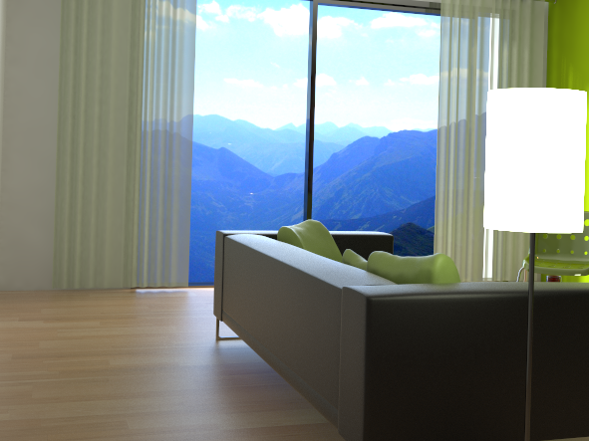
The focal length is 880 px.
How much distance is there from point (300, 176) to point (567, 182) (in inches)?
448

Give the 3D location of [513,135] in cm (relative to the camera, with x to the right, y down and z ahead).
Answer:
(60, -23, 240)

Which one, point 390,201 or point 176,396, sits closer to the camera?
point 176,396

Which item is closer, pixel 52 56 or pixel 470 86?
pixel 52 56

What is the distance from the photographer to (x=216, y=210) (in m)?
13.5

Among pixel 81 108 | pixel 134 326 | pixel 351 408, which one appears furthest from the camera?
pixel 81 108

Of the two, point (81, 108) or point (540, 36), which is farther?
point (540, 36)

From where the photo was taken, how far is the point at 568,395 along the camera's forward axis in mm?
2864

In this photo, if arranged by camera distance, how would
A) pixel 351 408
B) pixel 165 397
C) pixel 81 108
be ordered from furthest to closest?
pixel 81 108
pixel 165 397
pixel 351 408

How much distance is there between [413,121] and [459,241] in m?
6.16

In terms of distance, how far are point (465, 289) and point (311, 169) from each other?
15.5 feet

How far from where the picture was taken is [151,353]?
4.75 meters

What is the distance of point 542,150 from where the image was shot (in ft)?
7.76

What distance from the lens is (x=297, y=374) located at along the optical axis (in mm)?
3429

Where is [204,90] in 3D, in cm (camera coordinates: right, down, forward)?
(-135, -197, 1335)

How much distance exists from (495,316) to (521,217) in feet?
1.62

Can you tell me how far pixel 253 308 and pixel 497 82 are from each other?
434 cm

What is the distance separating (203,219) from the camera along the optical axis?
13.5 m

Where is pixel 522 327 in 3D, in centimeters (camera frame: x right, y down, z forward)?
(73, 34, 280)

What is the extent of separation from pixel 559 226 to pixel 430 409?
2.41 feet

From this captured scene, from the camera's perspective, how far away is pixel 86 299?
6.54 m

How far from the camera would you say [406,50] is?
13541mm

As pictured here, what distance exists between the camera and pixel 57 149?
6.77 meters
